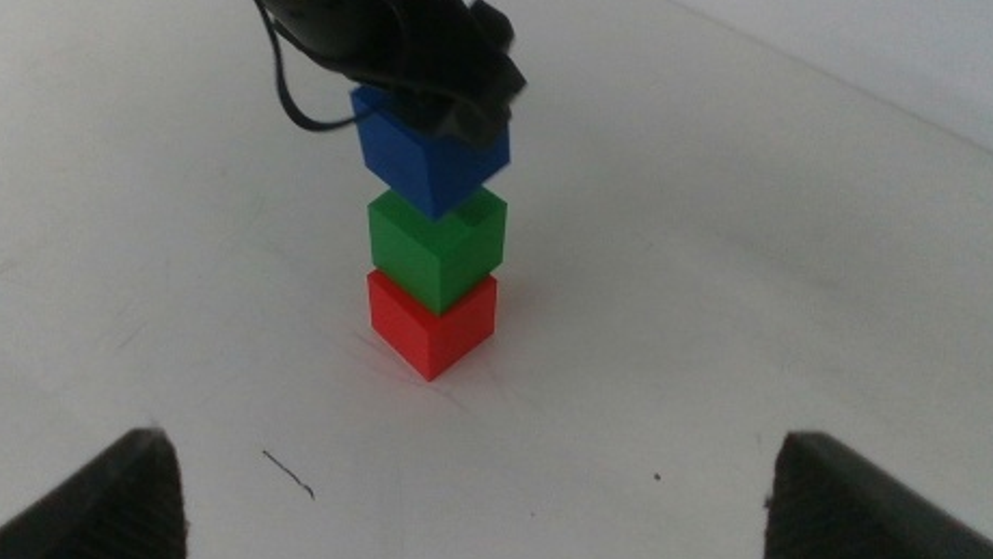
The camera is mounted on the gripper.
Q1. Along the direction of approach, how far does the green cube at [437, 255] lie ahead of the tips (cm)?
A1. 32.9

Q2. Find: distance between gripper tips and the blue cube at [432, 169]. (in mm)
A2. 303

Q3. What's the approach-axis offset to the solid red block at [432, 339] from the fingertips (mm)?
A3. 358

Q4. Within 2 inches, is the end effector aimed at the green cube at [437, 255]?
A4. nope

